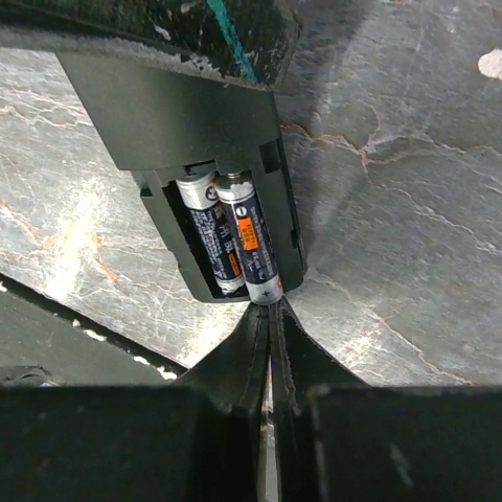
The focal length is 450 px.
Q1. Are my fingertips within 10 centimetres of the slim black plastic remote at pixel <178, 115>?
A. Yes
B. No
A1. A.

